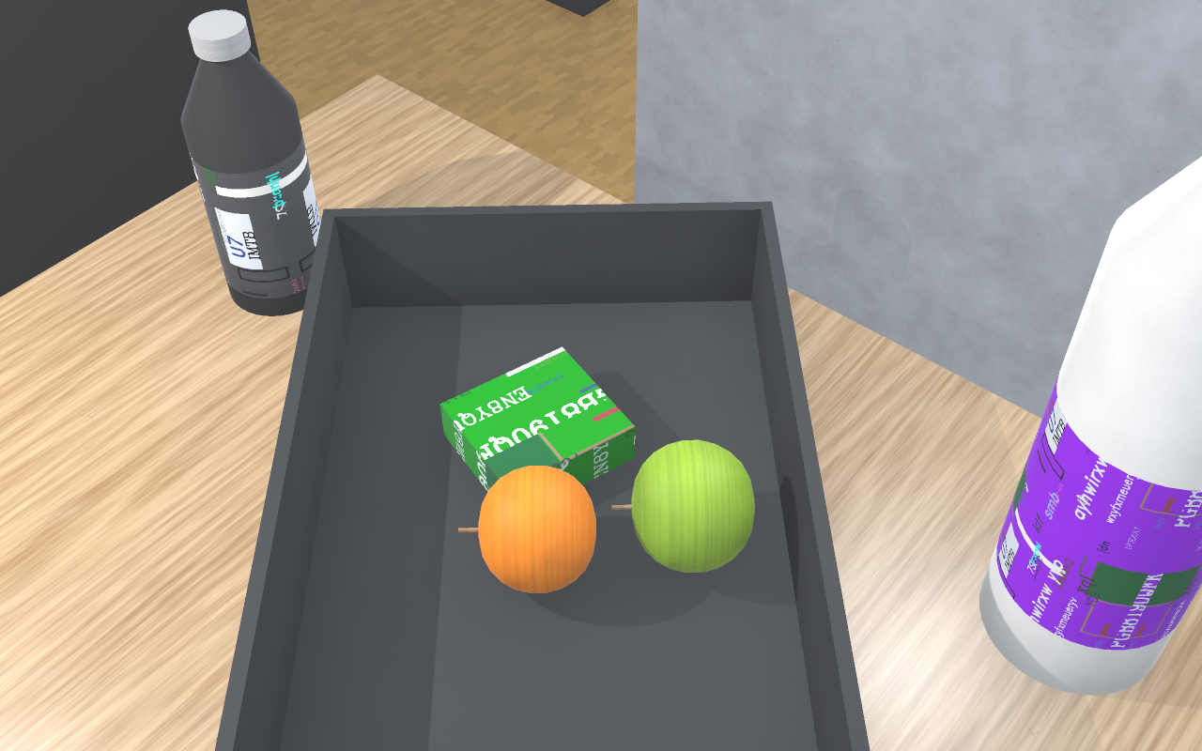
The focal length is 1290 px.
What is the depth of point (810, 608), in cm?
60.0
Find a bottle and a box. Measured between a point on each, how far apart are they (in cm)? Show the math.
Bottle: pixel (250, 169), depth ≈ 71.3 cm
Box: pixel (539, 422), depth ≈ 69.0 cm
Offset across the image ≈ 21.3 cm
Depth offset = 71.3 - 69.0 = 2.3 cm
Total distance = sqrt(offset across the image^2 + depth offset^2) = sqrt(21.3^2 + 2.3^2) = 21.4 cm
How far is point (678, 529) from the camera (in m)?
0.61
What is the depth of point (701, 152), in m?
1.28
